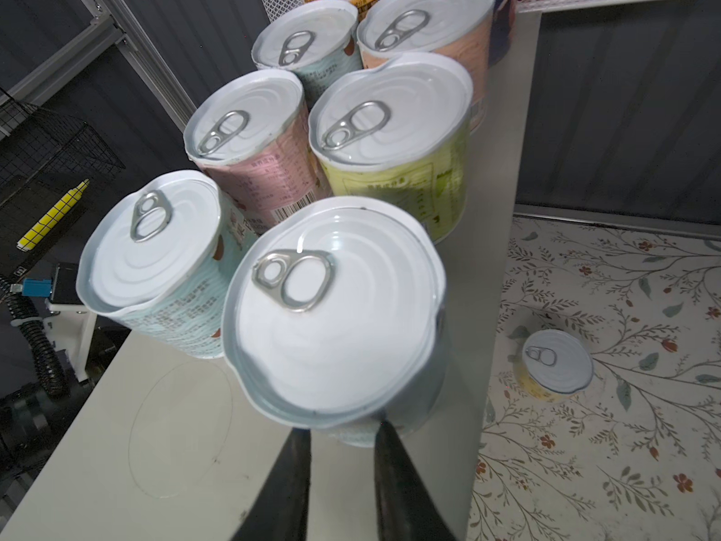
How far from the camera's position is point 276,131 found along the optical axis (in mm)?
152

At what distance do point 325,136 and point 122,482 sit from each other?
0.188 m

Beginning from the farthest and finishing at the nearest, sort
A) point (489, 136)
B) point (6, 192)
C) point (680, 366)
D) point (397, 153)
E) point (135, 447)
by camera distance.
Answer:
point (6, 192) → point (680, 366) → point (489, 136) → point (135, 447) → point (397, 153)

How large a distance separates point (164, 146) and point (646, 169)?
36.02 inches

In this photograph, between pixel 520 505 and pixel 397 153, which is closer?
pixel 397 153

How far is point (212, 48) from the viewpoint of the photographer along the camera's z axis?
552 mm

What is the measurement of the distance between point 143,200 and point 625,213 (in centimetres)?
68.9

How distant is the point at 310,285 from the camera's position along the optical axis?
0.103 meters

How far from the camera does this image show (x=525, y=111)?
20.2cm

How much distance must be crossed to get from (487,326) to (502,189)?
7.8 cm

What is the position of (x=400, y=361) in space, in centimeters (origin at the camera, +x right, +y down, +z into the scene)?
(1.0, 2.3, 8.3)

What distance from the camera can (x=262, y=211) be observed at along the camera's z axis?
0.186 m

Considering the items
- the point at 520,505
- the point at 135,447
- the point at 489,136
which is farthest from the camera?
the point at 520,505

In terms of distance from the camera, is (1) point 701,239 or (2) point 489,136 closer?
(2) point 489,136

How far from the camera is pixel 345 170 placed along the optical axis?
0.128 meters

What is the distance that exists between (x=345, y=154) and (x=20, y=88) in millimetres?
650

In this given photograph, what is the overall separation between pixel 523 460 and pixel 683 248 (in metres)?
0.381

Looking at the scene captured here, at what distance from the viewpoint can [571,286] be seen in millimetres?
491

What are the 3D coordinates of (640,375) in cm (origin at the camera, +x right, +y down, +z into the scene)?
(36.1, 12.7, 41.9)

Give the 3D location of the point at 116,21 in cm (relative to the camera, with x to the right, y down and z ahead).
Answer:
(-45.7, -43.8, 53.8)

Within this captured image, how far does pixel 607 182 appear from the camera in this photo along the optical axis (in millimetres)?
509

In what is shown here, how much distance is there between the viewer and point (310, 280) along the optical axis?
10.4 cm
